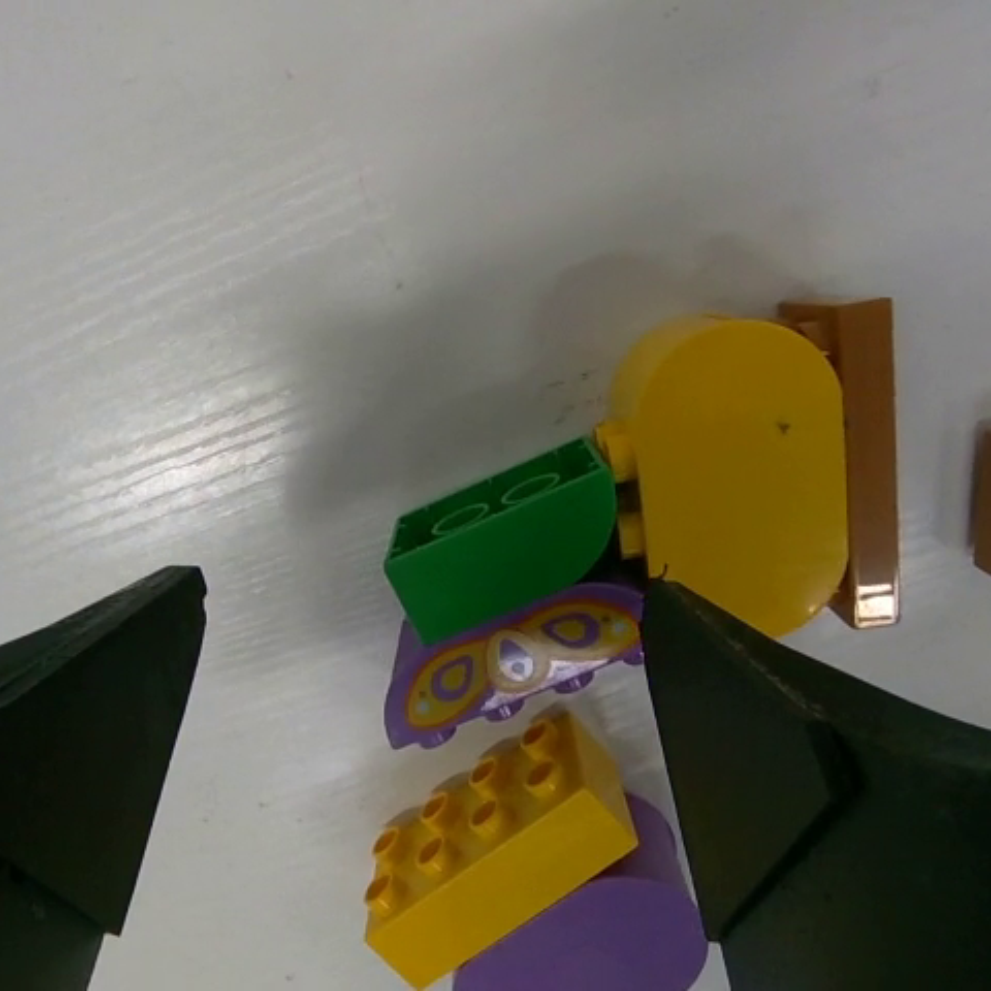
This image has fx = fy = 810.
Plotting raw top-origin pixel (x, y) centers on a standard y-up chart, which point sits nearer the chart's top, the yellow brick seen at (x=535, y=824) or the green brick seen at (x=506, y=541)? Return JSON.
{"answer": "the yellow brick"}
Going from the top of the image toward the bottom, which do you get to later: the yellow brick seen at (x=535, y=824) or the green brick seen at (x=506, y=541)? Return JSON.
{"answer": "the yellow brick"}
